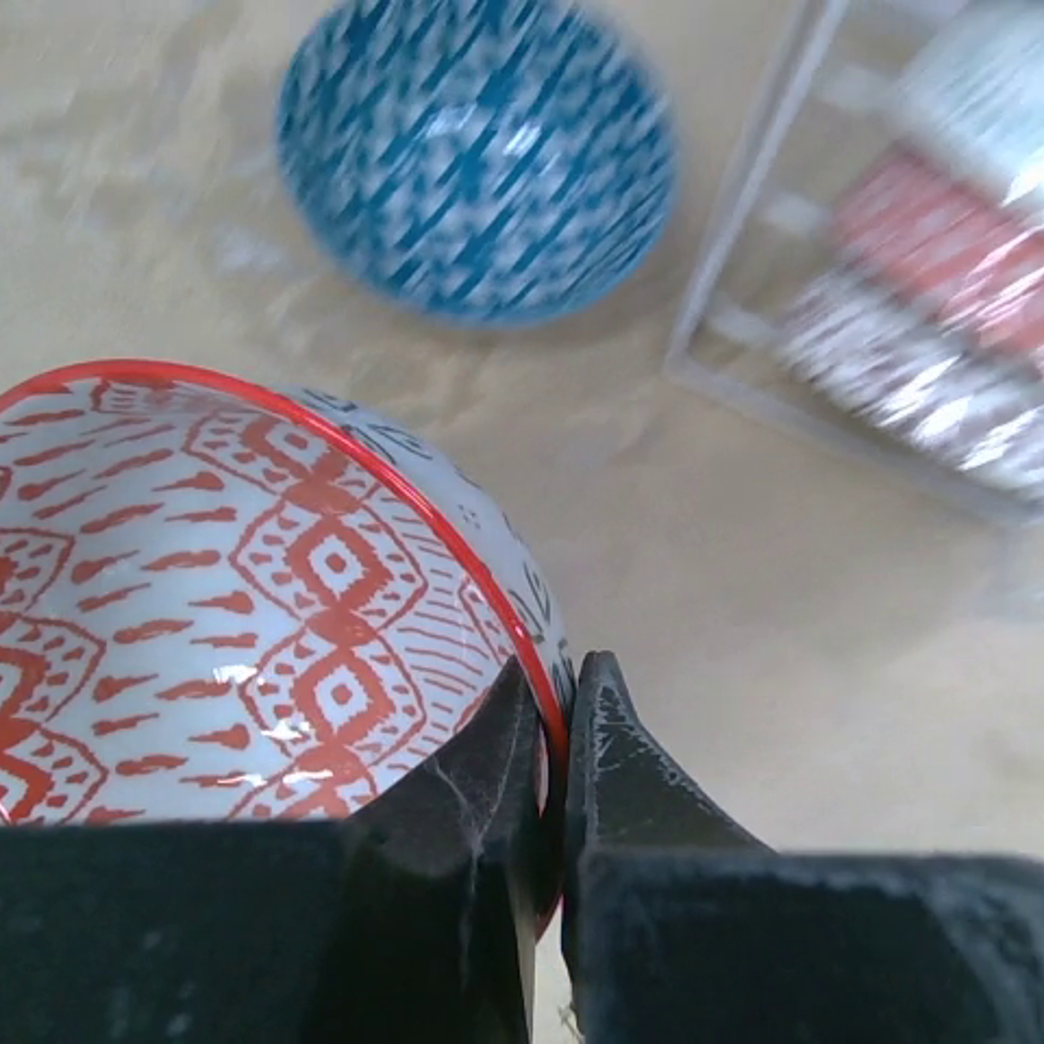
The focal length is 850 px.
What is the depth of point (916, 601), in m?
0.317
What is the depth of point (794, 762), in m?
0.296
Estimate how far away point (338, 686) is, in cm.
16.9
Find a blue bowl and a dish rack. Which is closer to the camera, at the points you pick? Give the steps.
Blue bowl: pixel (479, 146), depth ≈ 29.1 cm
Dish rack: pixel (803, 77), depth ≈ 34.4 cm
Comparison: 29.1 < 34.4
Closer: blue bowl
